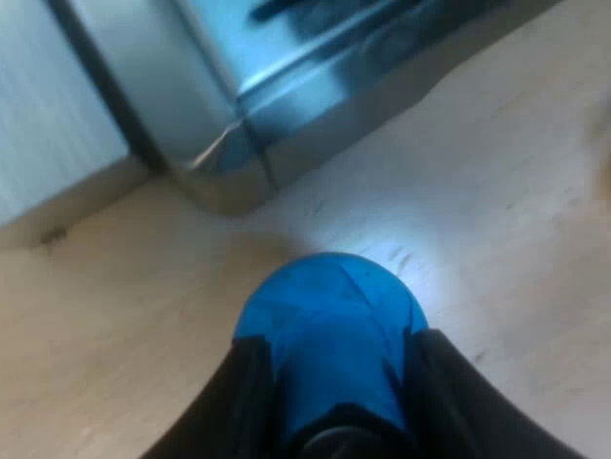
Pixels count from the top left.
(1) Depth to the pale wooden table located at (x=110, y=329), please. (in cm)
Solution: about 20.6 cm
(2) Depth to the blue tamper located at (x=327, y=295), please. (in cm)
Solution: about 13.4 cm
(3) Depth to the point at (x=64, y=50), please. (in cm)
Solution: about 15.2 cm
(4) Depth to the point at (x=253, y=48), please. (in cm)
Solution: about 15.1 cm
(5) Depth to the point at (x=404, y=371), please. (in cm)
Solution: about 9.8 cm
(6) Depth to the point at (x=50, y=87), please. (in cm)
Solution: about 15.2 cm
